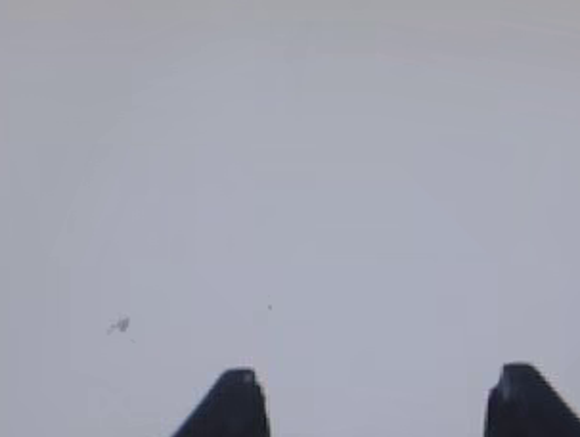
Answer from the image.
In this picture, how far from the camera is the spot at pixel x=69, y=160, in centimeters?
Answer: 41.5
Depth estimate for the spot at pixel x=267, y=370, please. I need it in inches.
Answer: 14.0
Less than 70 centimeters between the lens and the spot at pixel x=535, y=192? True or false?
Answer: true
